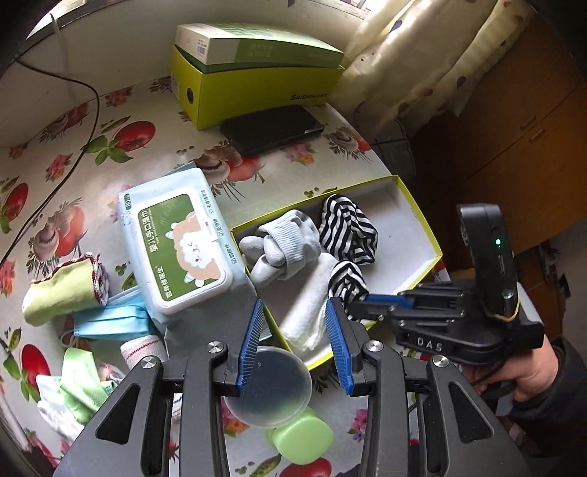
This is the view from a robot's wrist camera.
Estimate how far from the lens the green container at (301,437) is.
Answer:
approx. 136 mm
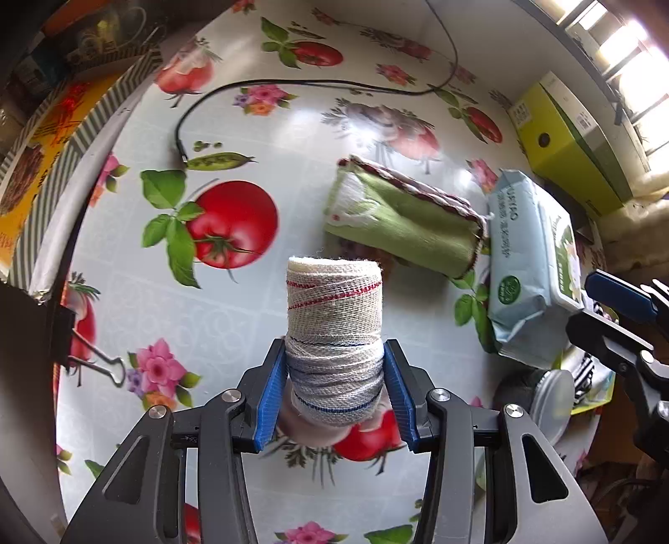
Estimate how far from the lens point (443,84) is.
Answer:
approx. 269 mm
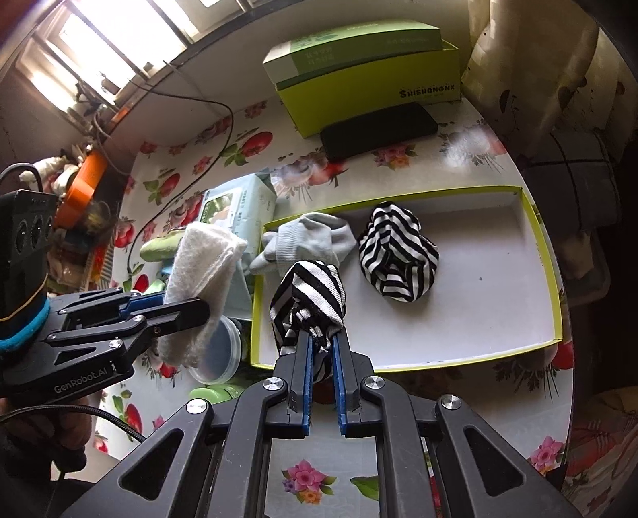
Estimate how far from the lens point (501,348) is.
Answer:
approx. 163 mm
